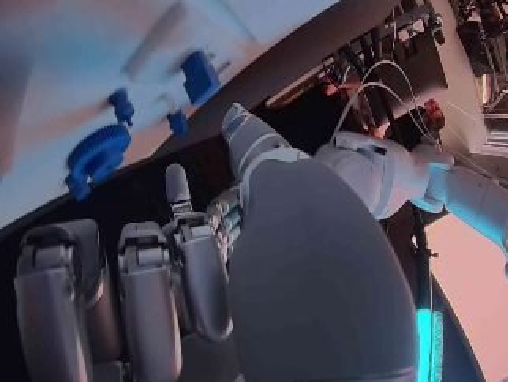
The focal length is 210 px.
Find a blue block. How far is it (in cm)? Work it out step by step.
Position in the image: (202, 82)
Opposite edges: (185, 85), (212, 69)
Span in the image = sqrt((212 - 185)^2 + (85 - 69)^2) = 31 px
Physical span: about 2.2 cm
Depth = focal length * physical span / span in the image = 210 * 2.2 / 31 = 14.9 cm
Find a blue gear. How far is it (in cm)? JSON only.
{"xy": [103, 150], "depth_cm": 16.4}
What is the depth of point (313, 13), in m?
0.189
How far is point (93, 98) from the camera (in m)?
0.111
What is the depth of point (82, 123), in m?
0.125
